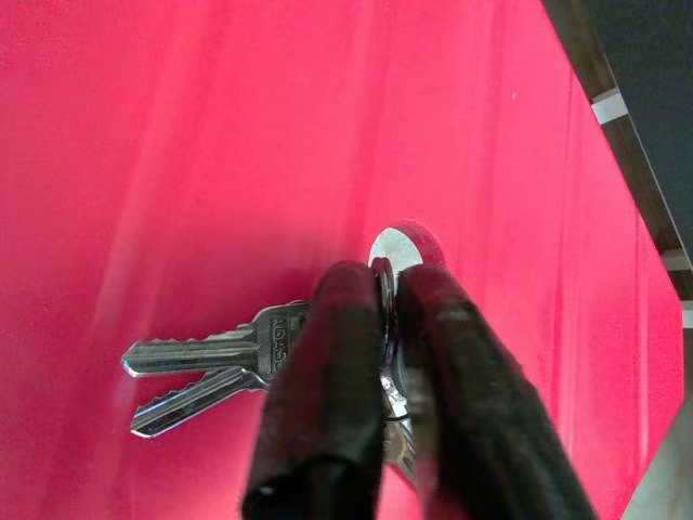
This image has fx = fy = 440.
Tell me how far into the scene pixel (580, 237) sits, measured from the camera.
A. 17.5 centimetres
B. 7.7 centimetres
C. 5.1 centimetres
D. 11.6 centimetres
A.
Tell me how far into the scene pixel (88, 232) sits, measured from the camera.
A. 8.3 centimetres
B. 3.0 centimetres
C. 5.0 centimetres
A.
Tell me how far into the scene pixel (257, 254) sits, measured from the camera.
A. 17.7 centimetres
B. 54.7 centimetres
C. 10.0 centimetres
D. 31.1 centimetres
C.
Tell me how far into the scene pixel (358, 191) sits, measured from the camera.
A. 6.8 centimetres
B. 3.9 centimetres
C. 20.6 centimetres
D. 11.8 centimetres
D.
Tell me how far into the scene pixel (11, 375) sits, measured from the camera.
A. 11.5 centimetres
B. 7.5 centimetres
B.
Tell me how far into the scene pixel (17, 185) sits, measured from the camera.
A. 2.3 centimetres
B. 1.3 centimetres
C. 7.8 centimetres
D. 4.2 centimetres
C.
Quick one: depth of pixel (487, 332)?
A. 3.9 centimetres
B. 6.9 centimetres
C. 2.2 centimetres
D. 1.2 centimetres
B.
